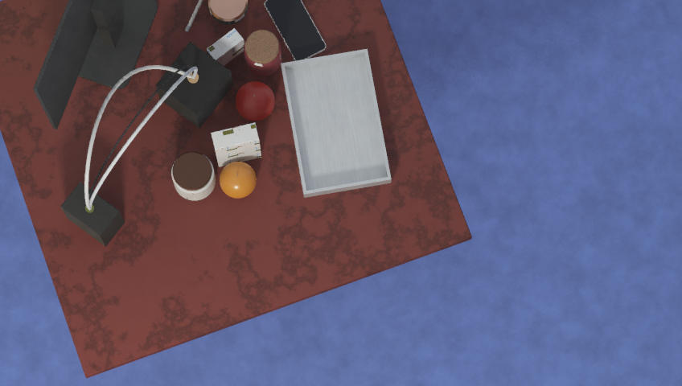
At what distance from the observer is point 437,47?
549.6 centimetres

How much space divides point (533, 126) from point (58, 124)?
136.0 cm

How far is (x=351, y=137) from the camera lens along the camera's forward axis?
4.742m

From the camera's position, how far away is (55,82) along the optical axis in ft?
14.543

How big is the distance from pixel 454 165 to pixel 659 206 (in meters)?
0.510

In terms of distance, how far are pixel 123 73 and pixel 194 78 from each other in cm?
20.4

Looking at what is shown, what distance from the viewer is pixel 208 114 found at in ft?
15.535

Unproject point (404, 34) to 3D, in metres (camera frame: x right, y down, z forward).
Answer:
(0.157, -0.392, 5.503)

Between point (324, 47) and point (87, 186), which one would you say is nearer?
point (87, 186)

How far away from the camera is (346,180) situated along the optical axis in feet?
15.492

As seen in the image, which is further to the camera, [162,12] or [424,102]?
[424,102]

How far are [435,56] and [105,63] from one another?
103.6cm

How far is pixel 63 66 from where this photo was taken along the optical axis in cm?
446.2

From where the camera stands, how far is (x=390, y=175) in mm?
4692

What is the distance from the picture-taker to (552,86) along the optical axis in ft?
17.966

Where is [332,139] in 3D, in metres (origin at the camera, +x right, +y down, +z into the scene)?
(-0.018, -0.114, 4.741)

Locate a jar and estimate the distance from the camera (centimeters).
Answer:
[262,53], 467.3 centimeters
